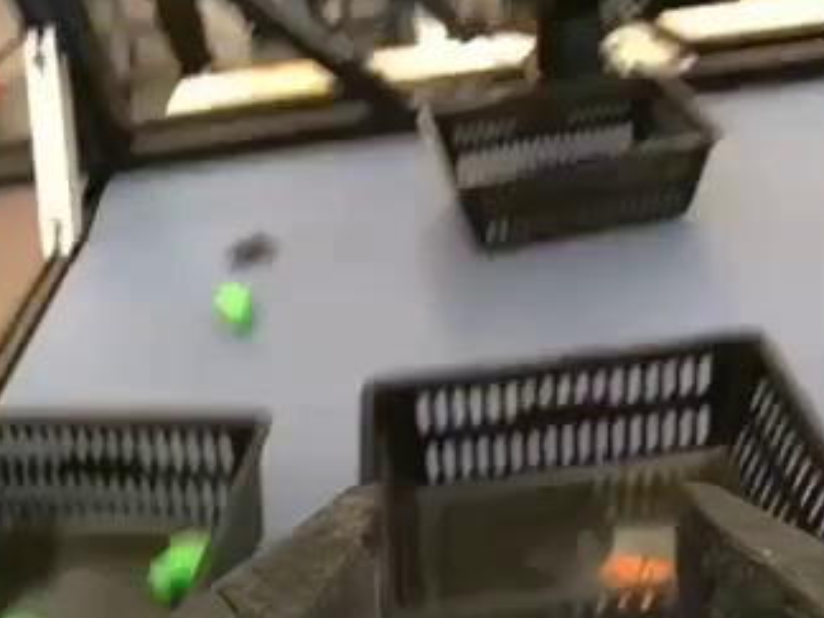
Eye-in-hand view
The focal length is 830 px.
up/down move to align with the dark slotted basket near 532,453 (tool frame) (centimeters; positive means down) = 8.4
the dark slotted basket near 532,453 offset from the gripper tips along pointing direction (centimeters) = 20.8
